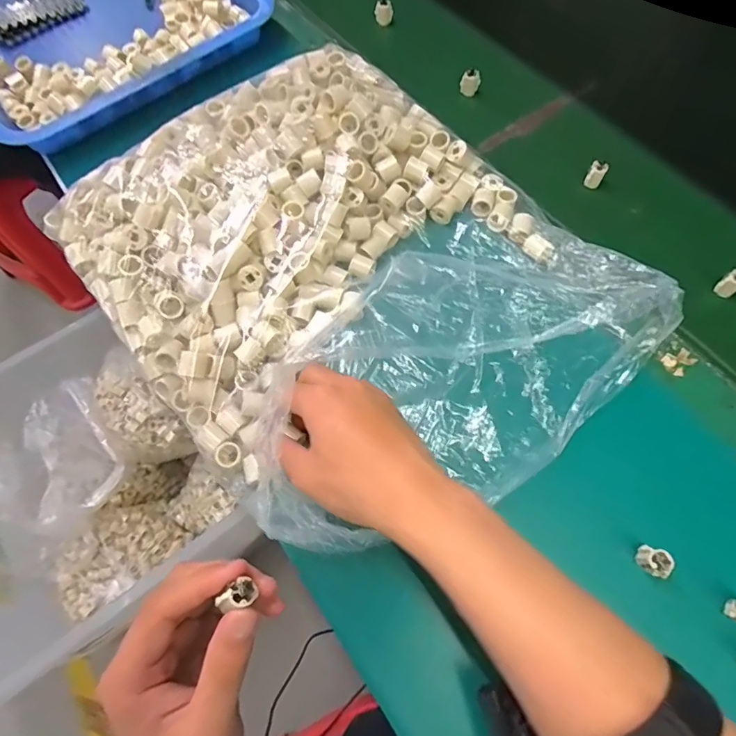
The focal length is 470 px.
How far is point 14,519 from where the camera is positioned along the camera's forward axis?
835mm

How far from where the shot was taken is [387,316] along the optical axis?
1.315ft

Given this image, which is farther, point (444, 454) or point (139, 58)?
point (139, 58)

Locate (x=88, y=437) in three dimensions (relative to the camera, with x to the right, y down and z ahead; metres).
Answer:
(-0.535, 0.132, 0.895)

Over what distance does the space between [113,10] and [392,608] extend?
32.86 inches

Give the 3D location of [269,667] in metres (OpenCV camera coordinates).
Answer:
(-0.142, 0.433, 0.675)

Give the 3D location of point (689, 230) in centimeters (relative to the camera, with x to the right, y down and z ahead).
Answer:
(28.8, -12.3, 41.9)

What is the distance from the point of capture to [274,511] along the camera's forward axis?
299mm

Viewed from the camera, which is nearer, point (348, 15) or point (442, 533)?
point (442, 533)

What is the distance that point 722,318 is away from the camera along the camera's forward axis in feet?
1.317

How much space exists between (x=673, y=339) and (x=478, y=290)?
0.529 ft

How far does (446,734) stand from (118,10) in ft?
3.029

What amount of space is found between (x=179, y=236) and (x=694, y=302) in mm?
440

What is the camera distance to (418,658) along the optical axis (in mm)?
329

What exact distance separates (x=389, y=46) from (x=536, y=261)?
0.363m

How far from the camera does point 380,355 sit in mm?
386

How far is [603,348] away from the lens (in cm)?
37.4

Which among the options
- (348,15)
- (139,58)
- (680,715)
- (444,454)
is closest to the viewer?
(680,715)

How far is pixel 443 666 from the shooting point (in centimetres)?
32.7

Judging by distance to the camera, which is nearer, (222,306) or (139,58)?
(222,306)

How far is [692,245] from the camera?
41.7cm

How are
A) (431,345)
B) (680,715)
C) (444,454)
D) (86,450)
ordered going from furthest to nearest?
(86,450), (431,345), (444,454), (680,715)

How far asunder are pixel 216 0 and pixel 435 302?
1.543 feet
